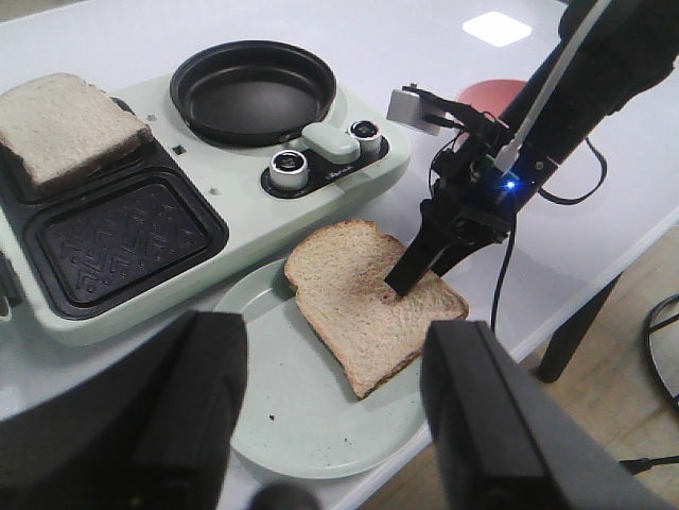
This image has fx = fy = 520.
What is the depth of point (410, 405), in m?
0.387
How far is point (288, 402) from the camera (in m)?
0.385
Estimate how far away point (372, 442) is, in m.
0.368
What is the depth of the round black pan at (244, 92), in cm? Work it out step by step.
True span ≈ 16.1 cm
Edge pixels: (171, 93), (334, 93)
Span in pixels = 334 - 171 = 163 px
Distance from the camera = focal length · true span / span in pixels = 520 · 16.1 / 163 = 51.4 cm
